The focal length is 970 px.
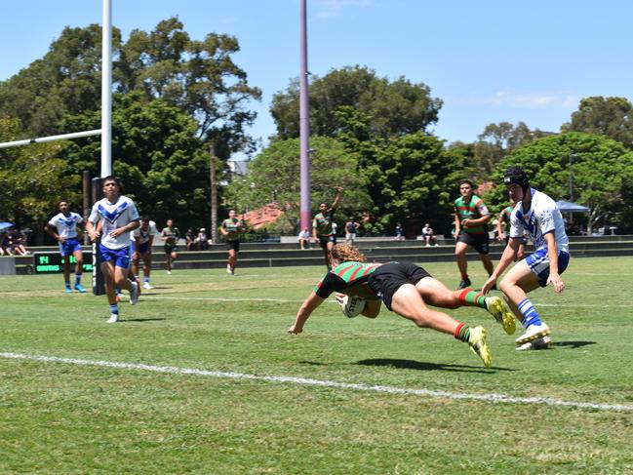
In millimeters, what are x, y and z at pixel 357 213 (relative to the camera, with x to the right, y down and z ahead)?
(3021, -1798, 71812)

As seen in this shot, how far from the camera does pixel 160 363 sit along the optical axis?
8195mm

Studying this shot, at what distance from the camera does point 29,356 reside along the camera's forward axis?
8.77m

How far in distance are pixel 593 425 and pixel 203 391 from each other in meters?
2.67

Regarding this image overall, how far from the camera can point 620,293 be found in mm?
16562

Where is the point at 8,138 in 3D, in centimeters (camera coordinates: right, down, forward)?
(-1816, -580, 5738)

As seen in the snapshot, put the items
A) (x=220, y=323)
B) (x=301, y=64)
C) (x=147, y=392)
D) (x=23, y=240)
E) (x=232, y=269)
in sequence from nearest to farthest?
(x=147, y=392), (x=220, y=323), (x=232, y=269), (x=301, y=64), (x=23, y=240)

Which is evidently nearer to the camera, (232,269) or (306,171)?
(232,269)

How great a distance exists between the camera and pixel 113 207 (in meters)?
13.2

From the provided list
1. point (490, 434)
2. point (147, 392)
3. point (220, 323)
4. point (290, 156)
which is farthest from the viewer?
point (290, 156)

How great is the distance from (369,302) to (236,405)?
250 cm

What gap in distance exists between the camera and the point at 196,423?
5.60 meters

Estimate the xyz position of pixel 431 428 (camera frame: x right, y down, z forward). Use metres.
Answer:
(0.63, 1.05, 5.35)

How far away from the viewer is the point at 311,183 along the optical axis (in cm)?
6531

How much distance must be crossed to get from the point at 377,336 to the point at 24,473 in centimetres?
604

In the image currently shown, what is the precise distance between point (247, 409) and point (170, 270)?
25486 millimetres

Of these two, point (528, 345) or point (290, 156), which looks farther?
point (290, 156)

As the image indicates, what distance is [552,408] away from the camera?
5.82 meters

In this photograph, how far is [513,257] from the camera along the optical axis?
959 centimetres

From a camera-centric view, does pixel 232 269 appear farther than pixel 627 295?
Yes

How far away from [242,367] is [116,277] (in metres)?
5.34

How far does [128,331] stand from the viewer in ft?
36.7

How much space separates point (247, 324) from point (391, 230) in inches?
2489
